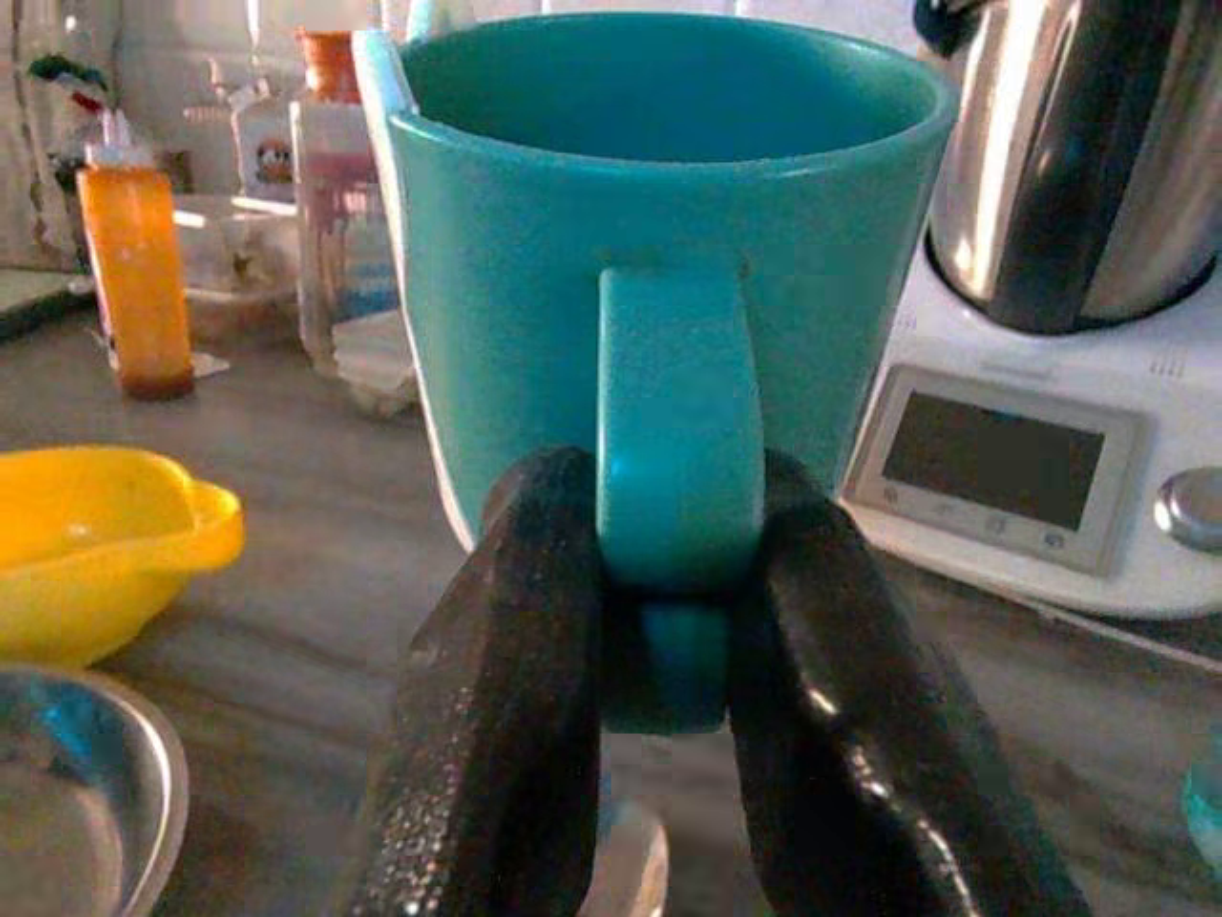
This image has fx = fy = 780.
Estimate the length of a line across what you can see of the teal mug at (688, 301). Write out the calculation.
True size ≈ 7.4 cm
Endpoints: (392, 216), (877, 355)
Apparent size = √((877 - 392)² + (355 - 216)²) = 505 px
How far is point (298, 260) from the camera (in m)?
0.593
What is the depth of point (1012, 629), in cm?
33.4
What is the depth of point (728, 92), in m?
0.150
